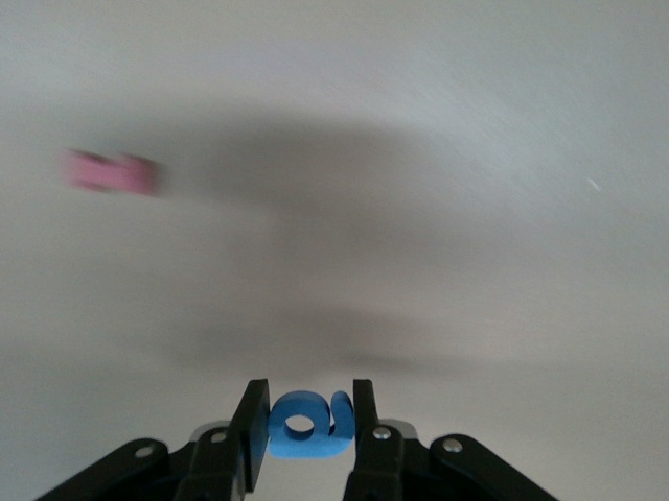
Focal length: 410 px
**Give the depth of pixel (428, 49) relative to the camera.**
15.6 cm

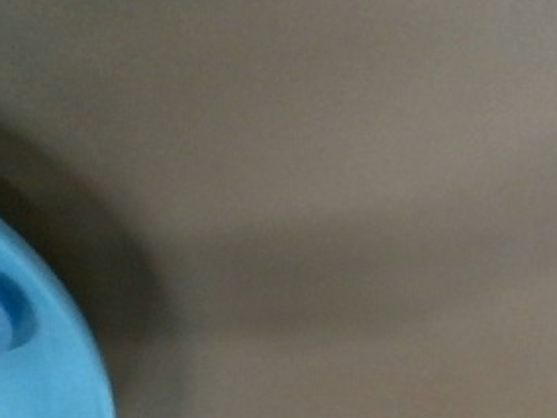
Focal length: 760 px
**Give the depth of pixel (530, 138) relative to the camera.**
22.3 cm

